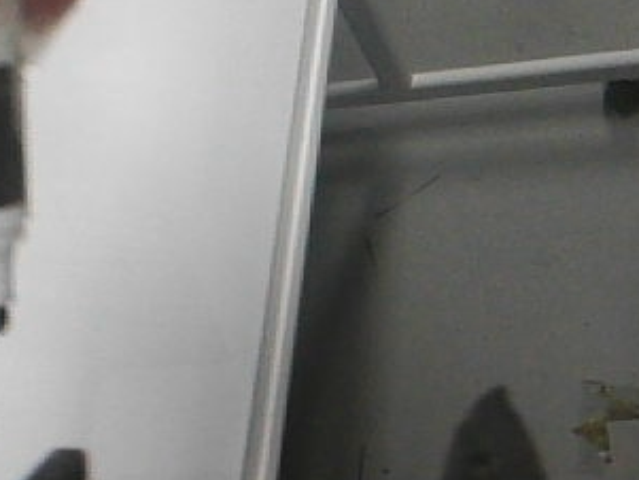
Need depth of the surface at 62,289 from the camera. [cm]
The camera is 41.2 cm from the surface at 62,289.
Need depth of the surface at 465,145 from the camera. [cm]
The camera is 132.2 cm from the surface at 465,145.
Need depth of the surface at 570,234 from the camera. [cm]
The camera is 122.4 cm from the surface at 570,234.
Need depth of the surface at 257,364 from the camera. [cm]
The camera is 46.3 cm from the surface at 257,364.
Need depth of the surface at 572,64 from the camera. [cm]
The camera is 120.0 cm from the surface at 572,64.
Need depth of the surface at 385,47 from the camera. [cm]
The camera is 117.1 cm from the surface at 385,47.
